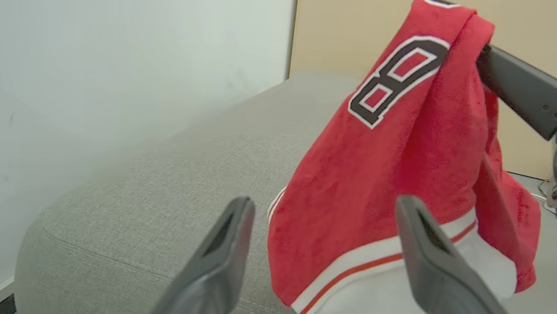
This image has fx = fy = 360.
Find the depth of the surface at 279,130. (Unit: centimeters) 63.6
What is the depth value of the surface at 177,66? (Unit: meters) 0.947
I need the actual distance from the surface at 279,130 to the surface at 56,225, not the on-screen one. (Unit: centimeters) 35.8
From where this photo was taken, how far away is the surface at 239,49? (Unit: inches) 47.7
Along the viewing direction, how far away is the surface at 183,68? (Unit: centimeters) 96.9
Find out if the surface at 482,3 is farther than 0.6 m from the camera yes
